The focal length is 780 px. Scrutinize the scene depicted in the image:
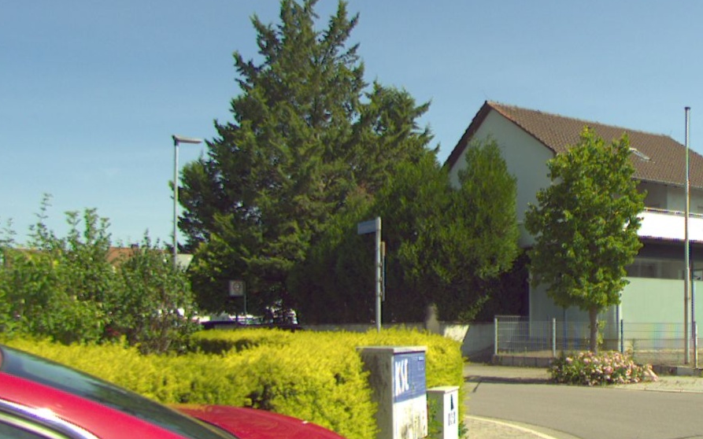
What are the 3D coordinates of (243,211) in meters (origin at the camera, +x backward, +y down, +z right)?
(-42.27, -0.35, -5.61)

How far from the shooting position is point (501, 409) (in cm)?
1166

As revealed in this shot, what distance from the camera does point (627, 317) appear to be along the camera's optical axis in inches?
966

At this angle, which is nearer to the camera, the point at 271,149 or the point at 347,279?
the point at 347,279

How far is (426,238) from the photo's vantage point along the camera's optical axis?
27599mm

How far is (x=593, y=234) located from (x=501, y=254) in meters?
8.89

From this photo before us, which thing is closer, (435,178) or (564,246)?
(564,246)

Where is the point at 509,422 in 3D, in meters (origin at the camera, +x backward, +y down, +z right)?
(-10.08, 2.59, 2.10)

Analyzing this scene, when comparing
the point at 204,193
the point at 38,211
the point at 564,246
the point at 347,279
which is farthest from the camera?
the point at 204,193

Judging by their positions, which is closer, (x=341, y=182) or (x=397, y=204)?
(x=397, y=204)

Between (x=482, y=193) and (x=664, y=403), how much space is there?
1607cm

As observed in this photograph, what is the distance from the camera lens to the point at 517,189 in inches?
1280

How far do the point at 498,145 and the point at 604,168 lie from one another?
629 inches

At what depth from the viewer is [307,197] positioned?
1336 inches

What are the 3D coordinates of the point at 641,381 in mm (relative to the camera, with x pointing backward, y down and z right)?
(-16581, 3451, 6436)

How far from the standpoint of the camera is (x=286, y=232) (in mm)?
35082

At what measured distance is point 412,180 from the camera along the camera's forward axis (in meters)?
28.1

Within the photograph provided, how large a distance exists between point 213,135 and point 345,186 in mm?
9989

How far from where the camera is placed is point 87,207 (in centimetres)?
1447

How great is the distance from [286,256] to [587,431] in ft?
87.9

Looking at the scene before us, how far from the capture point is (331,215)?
3461 centimetres

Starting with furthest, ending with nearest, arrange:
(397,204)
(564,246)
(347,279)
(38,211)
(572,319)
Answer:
1. (347,279)
2. (397,204)
3. (572,319)
4. (564,246)
5. (38,211)

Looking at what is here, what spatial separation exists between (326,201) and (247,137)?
439 centimetres
